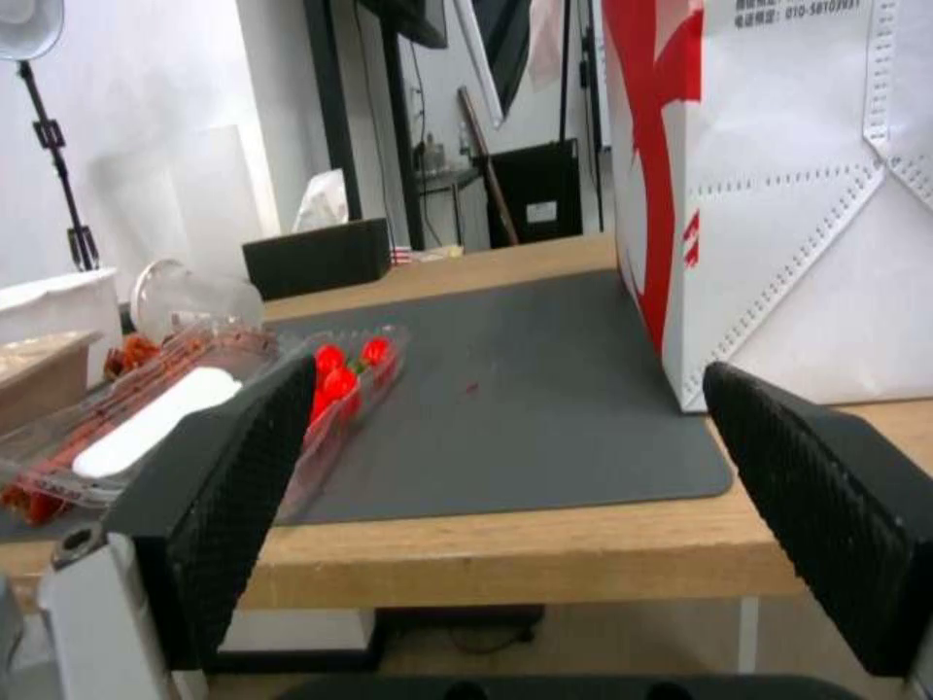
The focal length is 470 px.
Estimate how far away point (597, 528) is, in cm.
20.9
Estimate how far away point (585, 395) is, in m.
0.317
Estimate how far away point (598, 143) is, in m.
2.450
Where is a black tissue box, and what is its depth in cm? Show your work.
Pixel: (348, 254)
Endpoints: (249, 272), (389, 246)
Apparent span = sqrt((389 - 249)**2 + (272 - 246)**2) = 142 px
True span ~ 24.2 cm
Distance = focal length * true span / apparent span = 470 * 24.2 / 142 = 80.1 cm
